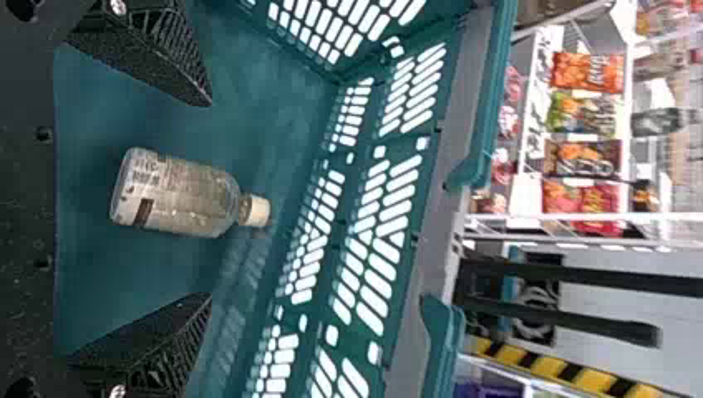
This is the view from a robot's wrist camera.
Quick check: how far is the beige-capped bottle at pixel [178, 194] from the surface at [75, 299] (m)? 0.126 m
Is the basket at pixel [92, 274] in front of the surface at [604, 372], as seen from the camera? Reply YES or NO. YES
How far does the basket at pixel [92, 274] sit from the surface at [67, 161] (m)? 0.098 m
